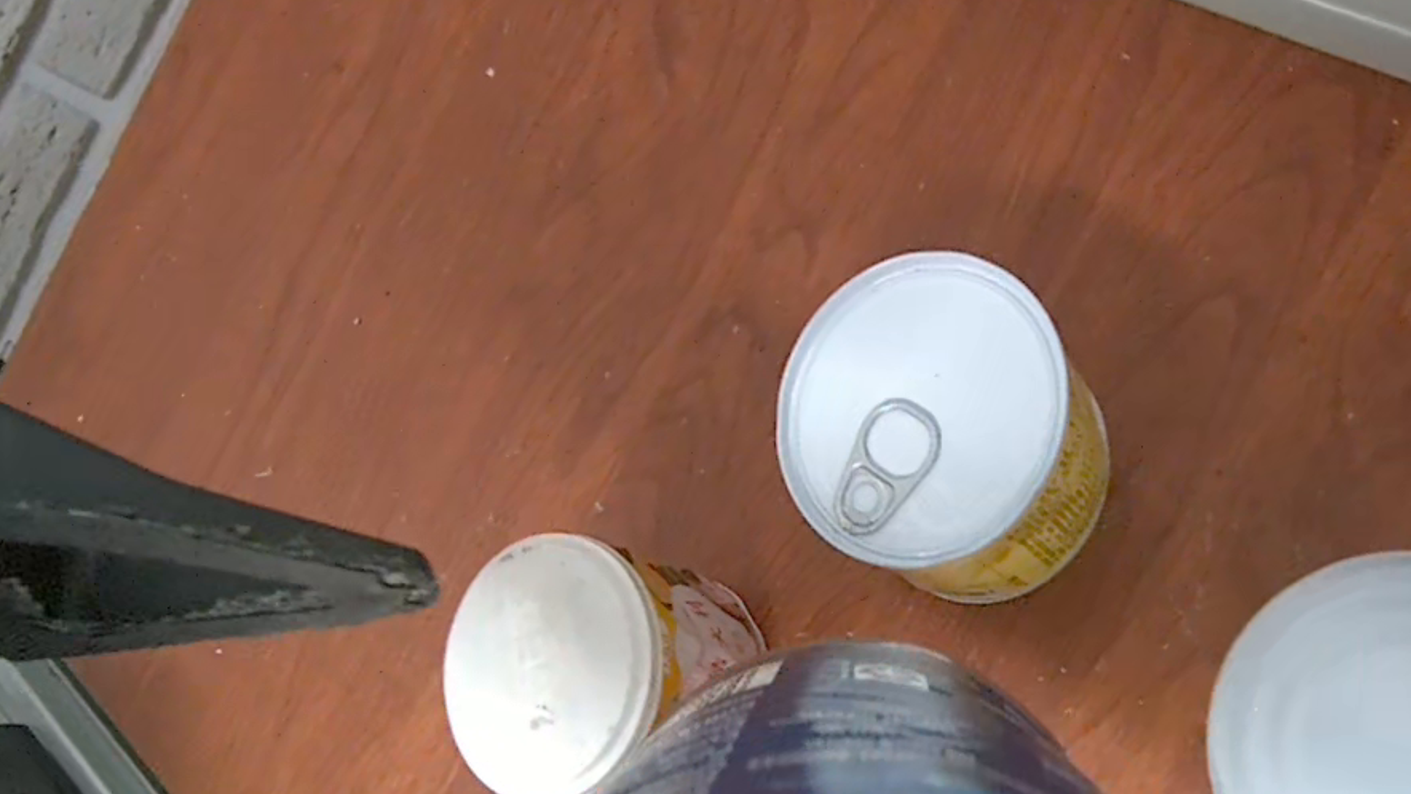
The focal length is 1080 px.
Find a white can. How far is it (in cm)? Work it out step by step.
Position in the image: (940, 427)
Endpoints: (851, 282), (1025, 593)
Size in pixels = sqrt((1025 - 851)^2 + (593 - 282)^2) = 356 px
Physical size ≈ 8.9 cm
Distance = focal length * physical size / size in pixels = 1080 * 8.9 / 356 = 27.0 cm
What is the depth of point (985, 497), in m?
0.255
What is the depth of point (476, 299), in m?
0.412
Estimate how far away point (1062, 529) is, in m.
0.284
